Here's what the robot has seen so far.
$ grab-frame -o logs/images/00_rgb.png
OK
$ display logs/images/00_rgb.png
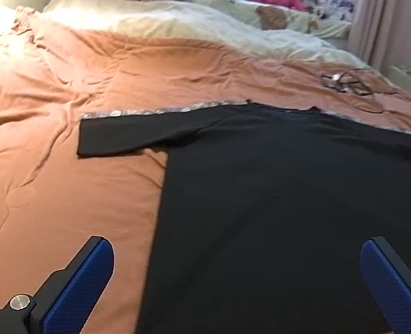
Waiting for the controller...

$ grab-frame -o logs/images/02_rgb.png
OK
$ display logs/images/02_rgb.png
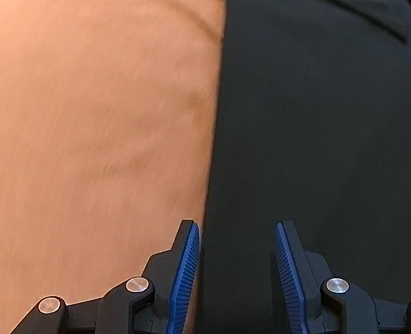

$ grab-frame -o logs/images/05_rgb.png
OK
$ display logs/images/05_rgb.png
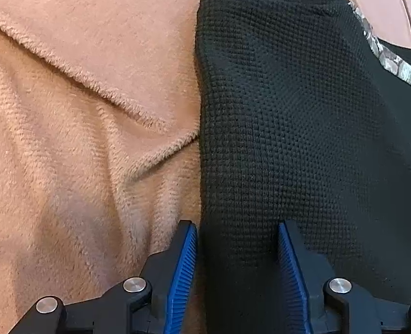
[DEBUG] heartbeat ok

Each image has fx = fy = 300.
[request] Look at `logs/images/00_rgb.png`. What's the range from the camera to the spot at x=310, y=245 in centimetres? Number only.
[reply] 36.4
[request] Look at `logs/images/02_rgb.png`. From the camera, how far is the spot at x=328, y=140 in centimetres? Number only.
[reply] 19.2
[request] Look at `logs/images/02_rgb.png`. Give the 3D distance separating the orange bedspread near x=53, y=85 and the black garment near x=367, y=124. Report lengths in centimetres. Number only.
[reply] 22.9
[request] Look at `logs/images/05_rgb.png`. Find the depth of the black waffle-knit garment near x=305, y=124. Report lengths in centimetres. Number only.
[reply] 12.7
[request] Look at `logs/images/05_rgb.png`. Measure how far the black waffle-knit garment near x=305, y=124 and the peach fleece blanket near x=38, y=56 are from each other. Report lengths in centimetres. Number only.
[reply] 12.1
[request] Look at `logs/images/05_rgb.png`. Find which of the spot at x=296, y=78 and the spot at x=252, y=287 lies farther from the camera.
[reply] spot at x=296, y=78
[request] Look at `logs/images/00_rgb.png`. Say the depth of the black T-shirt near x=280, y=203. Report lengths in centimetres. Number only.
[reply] 43.6
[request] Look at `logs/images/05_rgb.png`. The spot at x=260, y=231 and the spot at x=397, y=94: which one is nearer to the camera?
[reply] spot at x=260, y=231
